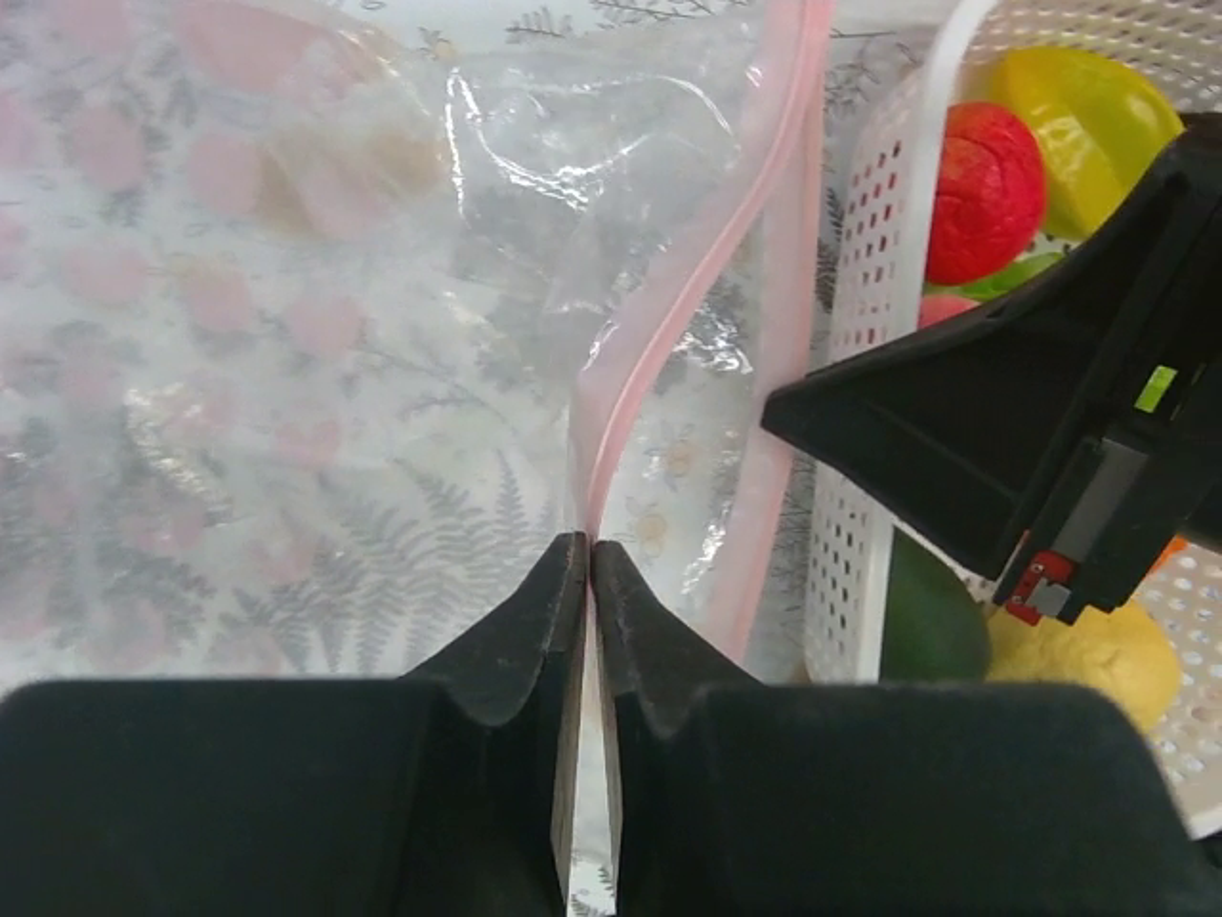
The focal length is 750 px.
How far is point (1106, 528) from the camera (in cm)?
15.2
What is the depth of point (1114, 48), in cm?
31.2
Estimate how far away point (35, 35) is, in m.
0.25
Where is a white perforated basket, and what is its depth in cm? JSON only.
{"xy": [1169, 39], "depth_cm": 31.4}
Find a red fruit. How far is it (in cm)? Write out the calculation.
Position in the image: (990, 201)
Edge pixels: (980, 278), (1004, 110)
Span in the image = √((1004 − 980)² + (278 − 110)²) = 170 px
Physical span ≈ 6.1 cm
Depth = focal length × physical span / span in the image = 750 × 6.1 / 170 = 26.9 cm
